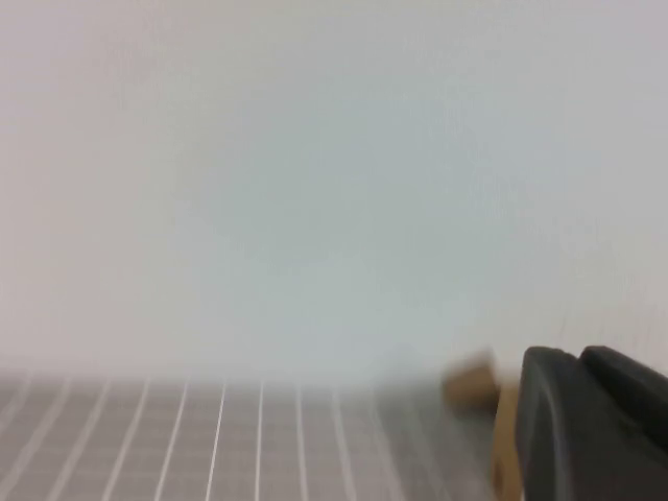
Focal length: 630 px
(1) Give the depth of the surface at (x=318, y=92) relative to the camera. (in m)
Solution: 0.541 metres
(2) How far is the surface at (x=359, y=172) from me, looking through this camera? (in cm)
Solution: 57.4 centimetres
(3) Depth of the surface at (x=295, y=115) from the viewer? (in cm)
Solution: 54.7 centimetres
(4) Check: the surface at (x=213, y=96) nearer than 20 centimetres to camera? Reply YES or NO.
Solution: NO
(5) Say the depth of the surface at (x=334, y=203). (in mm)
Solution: 584 millimetres
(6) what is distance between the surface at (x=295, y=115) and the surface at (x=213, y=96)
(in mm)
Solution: 71 millimetres
